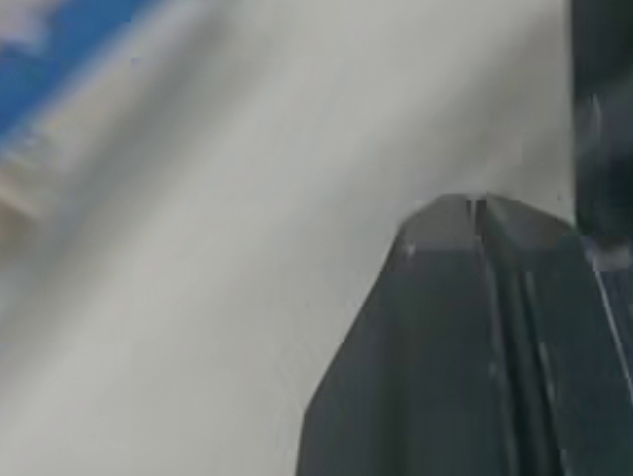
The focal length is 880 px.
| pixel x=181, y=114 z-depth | 26.4 cm |
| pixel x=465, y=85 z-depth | 31.3 cm |
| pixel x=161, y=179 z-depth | 24.9 cm |
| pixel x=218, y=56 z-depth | 28.1 cm |
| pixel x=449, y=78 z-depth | 31.2 cm |
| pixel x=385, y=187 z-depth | 27.7 cm |
